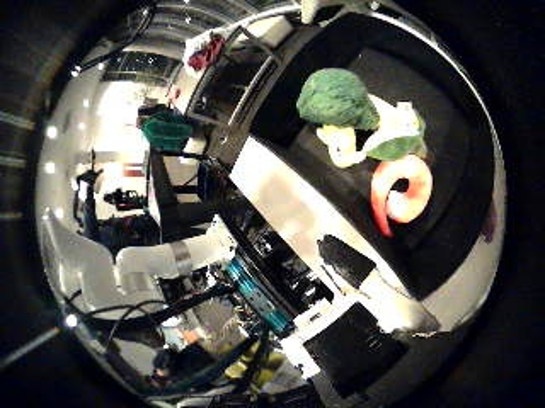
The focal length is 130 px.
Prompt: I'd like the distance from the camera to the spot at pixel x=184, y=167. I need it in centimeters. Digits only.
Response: 214.0

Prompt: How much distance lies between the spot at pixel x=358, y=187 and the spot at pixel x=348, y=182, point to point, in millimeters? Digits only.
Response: 23

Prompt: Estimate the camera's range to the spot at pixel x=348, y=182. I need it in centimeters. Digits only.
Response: 23.4

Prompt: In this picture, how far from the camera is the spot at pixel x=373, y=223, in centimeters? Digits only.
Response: 20.3

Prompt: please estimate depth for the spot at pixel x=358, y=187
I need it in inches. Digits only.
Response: 8.8

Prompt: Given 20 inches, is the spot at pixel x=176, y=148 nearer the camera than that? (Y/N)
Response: N

